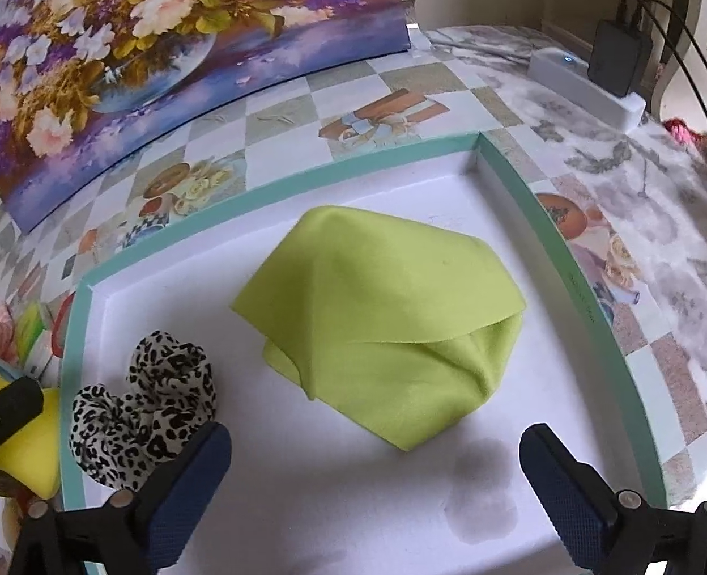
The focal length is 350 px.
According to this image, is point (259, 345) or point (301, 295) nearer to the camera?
point (301, 295)

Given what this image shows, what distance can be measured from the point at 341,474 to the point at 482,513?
6.4 cm

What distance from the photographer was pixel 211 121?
318 millimetres

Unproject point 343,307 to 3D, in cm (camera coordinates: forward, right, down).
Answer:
(10.6, -0.3, 0.6)

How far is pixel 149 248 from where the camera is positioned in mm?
202

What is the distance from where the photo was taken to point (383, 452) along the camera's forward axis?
0.137m

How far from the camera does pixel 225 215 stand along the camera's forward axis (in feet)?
0.660

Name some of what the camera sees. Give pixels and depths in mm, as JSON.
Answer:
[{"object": "lime-green cloth", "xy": [395, 320], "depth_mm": 116}, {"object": "power strip", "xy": [587, 82], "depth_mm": 216}, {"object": "leopard-print scrunchie", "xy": [151, 405], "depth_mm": 148}]

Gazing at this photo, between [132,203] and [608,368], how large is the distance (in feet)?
1.238

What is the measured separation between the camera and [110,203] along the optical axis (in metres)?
0.293

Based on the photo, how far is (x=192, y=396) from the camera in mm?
148

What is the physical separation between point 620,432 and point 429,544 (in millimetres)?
97

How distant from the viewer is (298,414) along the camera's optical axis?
0.153 metres

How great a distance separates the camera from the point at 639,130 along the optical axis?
8.51 inches

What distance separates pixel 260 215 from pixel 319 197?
3.8 cm

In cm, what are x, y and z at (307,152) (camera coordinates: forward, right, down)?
(24.9, -3.6, -10.3)

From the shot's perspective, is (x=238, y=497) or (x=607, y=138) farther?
(x=607, y=138)

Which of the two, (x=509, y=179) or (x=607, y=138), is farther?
(x=607, y=138)
